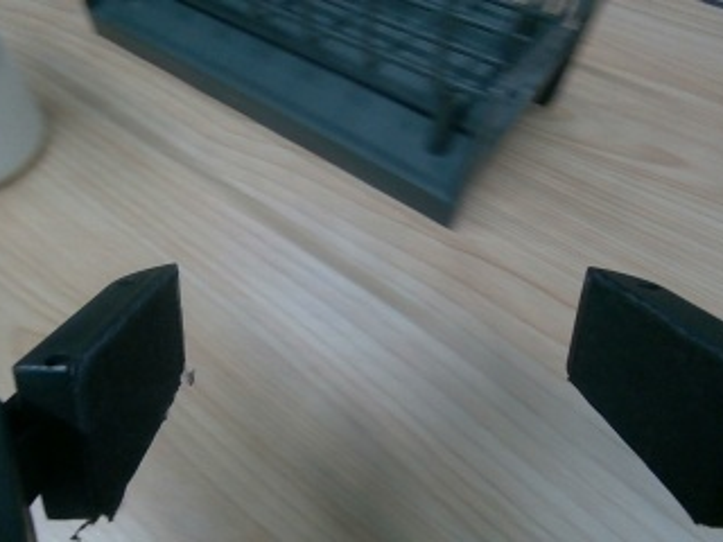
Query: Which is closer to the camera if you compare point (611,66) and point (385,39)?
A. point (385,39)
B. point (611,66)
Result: A
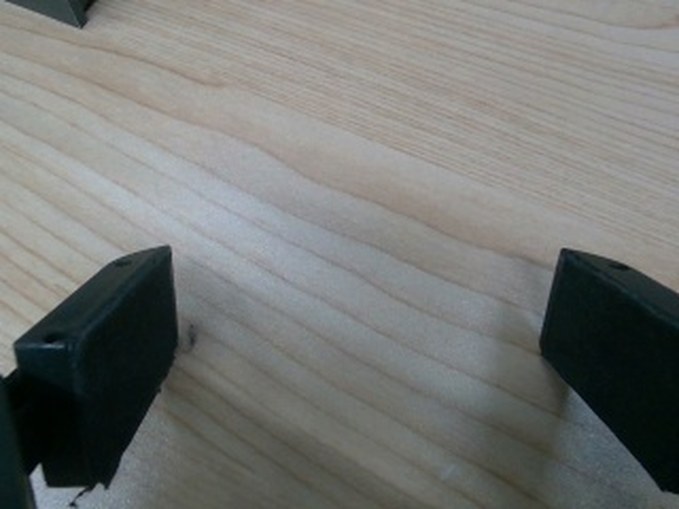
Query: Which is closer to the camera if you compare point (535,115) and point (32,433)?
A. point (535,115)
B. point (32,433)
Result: B
